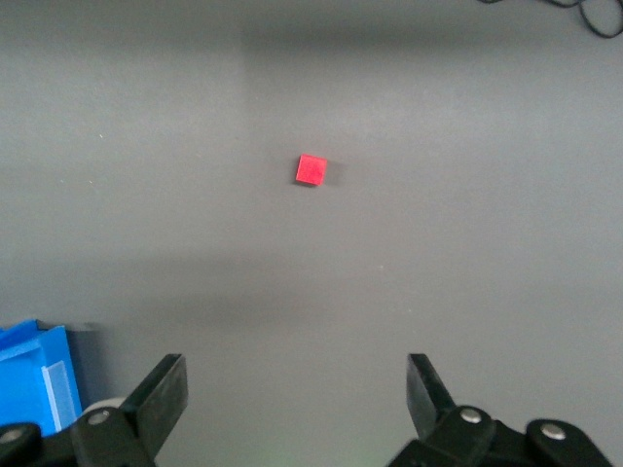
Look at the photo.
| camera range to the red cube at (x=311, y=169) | 53.3 cm |
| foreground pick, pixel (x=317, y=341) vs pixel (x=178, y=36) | pixel (x=178, y=36) |
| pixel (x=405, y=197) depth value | 55.5 cm |
